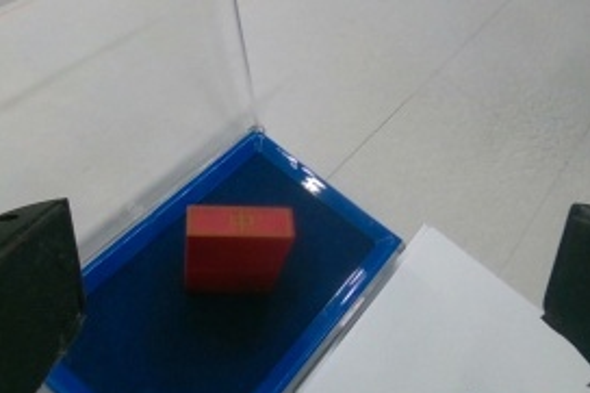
**Question:** Point to the open blue case, then give the depth in inches.
**Answer:** column 150, row 370, 6 in

**Question:** At which pixel can you see the small red block, and how far away, in inches?
**Answer:** column 241, row 248, 6 in

